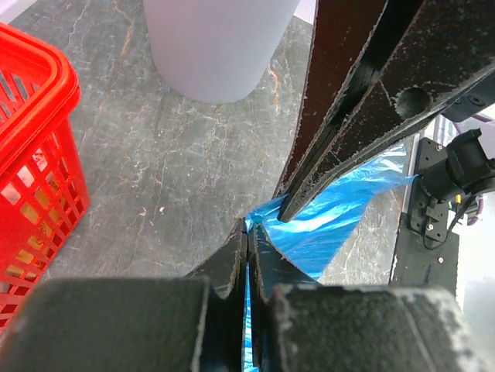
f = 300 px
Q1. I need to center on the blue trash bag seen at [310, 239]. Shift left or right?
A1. right

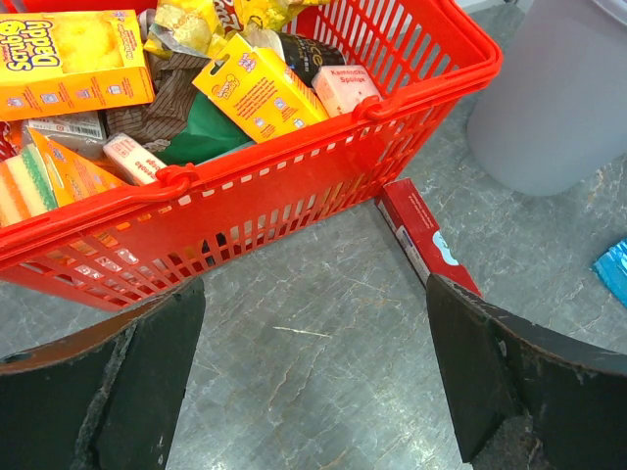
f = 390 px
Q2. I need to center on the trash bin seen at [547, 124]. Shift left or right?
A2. right

